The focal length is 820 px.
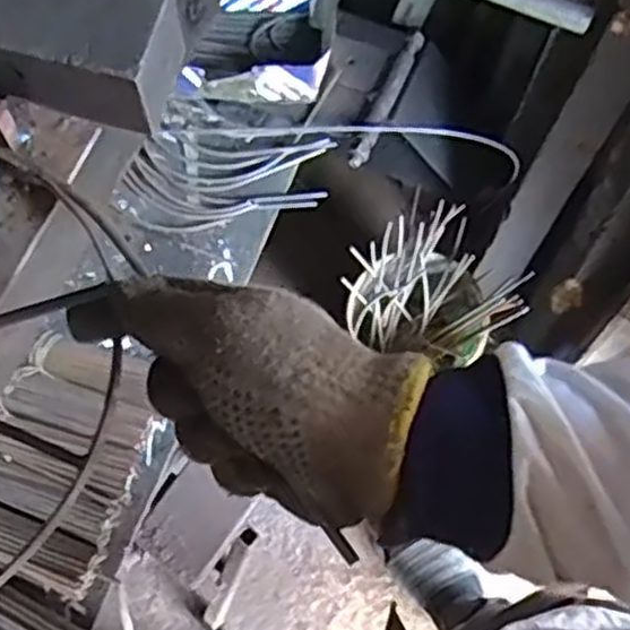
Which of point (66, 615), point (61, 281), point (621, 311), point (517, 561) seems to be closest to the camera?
point (517, 561)

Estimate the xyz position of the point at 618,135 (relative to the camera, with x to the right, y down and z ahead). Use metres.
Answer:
(0.351, -0.209, 0.968)

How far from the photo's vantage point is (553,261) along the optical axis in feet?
3.624

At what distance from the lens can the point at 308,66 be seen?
0.961m

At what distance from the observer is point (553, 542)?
0.970 ft

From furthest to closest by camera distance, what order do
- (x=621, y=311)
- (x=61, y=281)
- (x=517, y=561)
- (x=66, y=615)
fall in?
(x=621, y=311), (x=61, y=281), (x=66, y=615), (x=517, y=561)

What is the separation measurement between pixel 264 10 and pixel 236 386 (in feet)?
2.704

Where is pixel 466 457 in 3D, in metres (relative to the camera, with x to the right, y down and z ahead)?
(0.053, 0.050, 0.291)

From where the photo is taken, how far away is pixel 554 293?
1.139 m

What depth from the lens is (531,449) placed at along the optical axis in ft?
0.921

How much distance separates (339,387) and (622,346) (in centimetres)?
88.5

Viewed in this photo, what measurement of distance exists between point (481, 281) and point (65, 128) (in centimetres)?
85.1

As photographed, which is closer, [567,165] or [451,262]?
[567,165]

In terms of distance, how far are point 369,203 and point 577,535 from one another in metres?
1.083

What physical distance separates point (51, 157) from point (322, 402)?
0.183 m

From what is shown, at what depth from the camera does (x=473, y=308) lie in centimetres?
116.6

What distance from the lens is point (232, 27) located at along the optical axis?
1.010 m

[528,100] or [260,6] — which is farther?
[528,100]

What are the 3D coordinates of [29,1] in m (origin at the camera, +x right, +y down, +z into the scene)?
(-0.125, -0.137, 0.353)

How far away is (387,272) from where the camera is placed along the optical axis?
45.29 inches

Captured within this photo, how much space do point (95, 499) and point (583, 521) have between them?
0.631 metres

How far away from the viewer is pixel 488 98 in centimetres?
127.1

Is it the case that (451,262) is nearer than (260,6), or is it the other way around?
(260,6)
